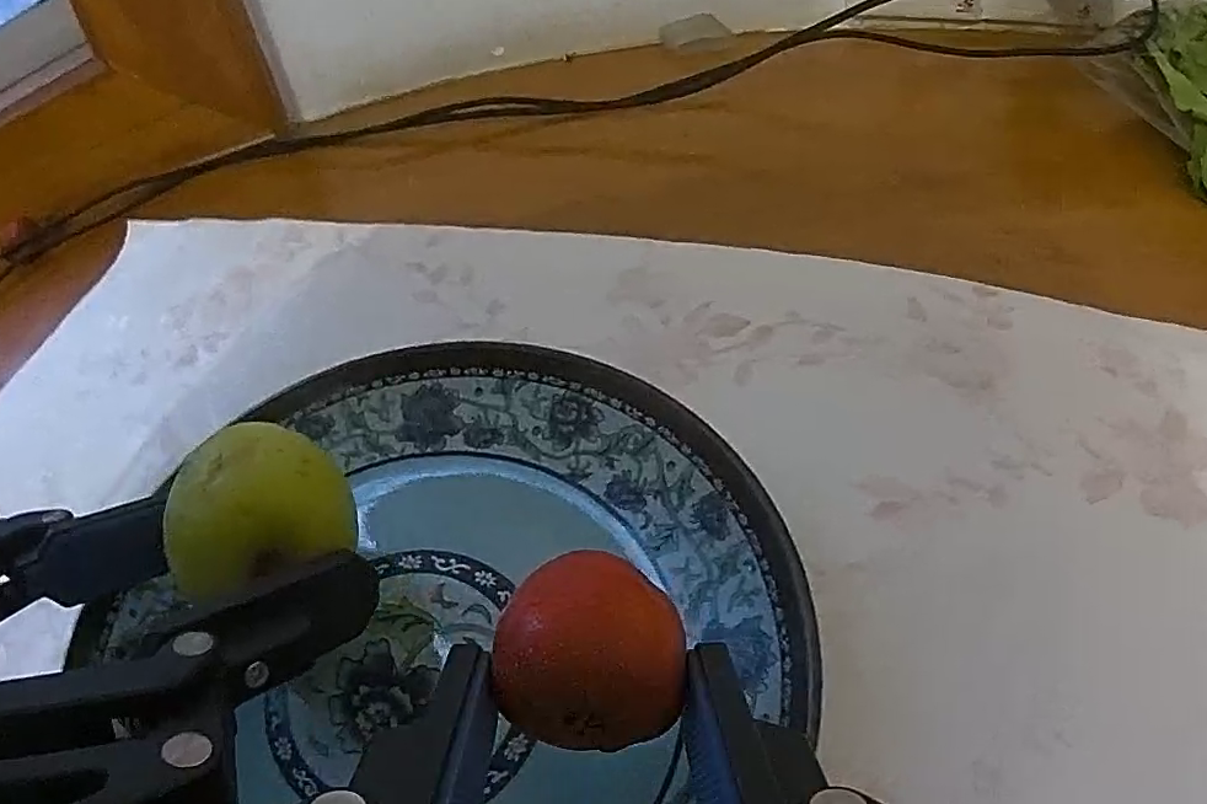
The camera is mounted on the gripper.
Query: Cutting the photo along a vertical line between the red fruit at x=588, y=636 and the yellow-green fruit at x=253, y=503, which half, right or left, would the yellow-green fruit at x=253, y=503 end up in?
Result: Left
Query: Which side of the frame should the arm head for if it wants to avoid the yellow-green fruit at x=253, y=503: right or left?
Result: Right
